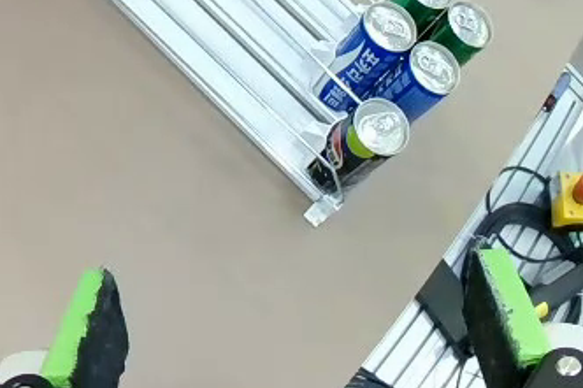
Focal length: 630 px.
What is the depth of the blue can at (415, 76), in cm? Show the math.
Real size ≈ 4.8 cm
Opposite edges: (401, 61), (438, 101)
Size in pixels = √((438 − 401)² + (101 − 61)²) = 54 px
Distance from the camera = focal length × real size ÷ size in pixels = 630 × 4.8 ÷ 54 = 56.0 cm
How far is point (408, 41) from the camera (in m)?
0.550
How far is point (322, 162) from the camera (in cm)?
59.2
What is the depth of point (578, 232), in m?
0.851
